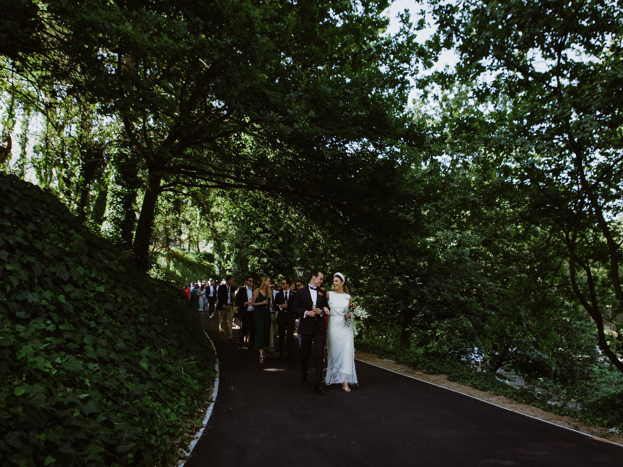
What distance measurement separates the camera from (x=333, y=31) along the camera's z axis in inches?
394

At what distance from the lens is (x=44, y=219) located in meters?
6.84

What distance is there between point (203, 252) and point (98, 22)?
43393 millimetres

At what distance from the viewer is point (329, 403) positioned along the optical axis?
7221 mm

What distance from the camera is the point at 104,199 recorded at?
18076 mm

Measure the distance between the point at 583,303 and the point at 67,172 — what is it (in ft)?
56.5

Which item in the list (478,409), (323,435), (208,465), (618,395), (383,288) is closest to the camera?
(208,465)

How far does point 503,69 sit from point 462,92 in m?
16.6

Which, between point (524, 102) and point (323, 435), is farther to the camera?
point (524, 102)

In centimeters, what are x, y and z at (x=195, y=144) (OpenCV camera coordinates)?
(-319, -247, 1128)

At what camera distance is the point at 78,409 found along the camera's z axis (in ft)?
13.1

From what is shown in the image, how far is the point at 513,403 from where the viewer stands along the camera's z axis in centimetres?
799

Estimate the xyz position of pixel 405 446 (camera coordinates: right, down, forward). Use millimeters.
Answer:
(1176, 2655, 5158)

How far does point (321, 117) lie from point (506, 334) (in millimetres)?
11346

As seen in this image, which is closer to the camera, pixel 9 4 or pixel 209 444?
pixel 209 444

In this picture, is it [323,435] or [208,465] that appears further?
[323,435]

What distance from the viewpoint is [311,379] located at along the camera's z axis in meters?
9.13

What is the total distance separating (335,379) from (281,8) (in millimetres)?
8007

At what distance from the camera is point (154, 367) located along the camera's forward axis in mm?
6362

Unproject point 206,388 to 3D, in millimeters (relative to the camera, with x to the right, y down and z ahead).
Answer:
(-2030, 2990, 8001)

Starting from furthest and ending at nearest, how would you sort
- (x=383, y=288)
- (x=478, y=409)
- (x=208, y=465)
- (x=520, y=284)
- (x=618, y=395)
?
(x=383, y=288) > (x=520, y=284) > (x=618, y=395) > (x=478, y=409) > (x=208, y=465)

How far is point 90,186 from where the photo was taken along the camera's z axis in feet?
55.3

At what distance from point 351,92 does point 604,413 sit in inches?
313
